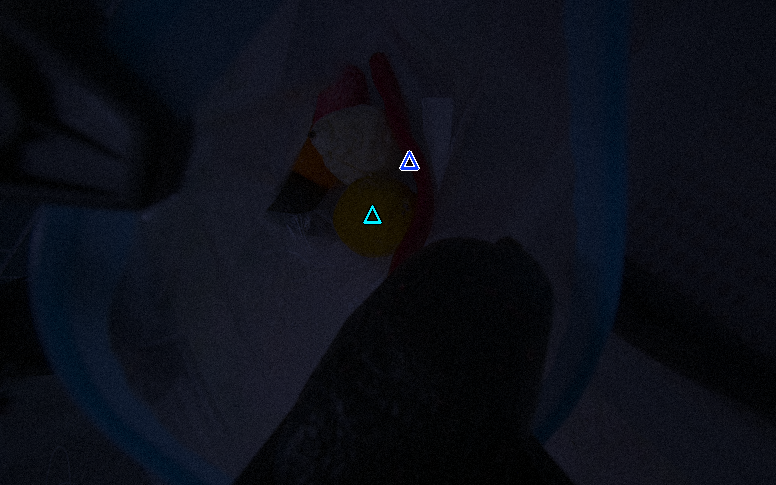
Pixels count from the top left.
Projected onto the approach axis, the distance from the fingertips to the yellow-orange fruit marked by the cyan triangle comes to 13 cm.
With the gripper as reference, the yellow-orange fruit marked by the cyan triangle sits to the left.
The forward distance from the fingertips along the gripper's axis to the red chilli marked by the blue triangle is 17 cm.
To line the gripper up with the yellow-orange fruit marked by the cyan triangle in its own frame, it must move 2 cm up.
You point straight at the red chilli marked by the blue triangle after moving 2 cm to the right and 5 cm up.
